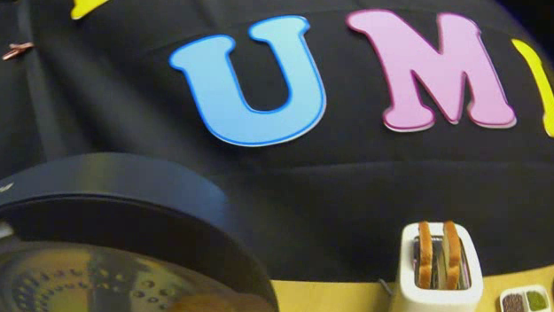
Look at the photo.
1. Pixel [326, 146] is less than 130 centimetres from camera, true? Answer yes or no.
Yes
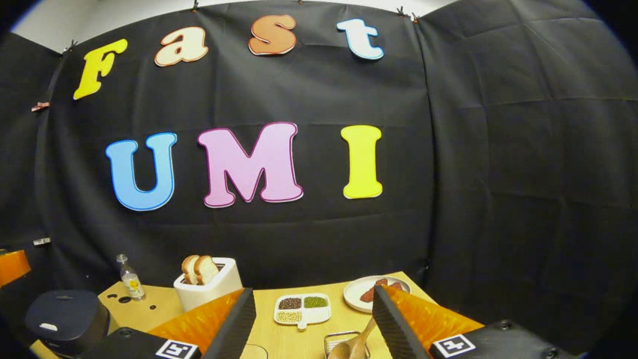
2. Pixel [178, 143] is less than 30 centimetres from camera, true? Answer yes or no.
No
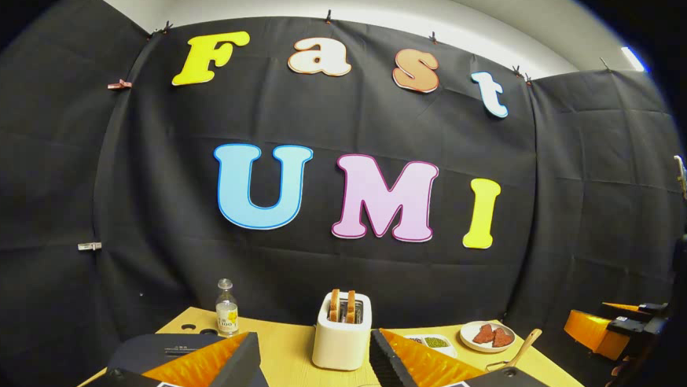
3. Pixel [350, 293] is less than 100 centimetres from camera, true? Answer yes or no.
Yes
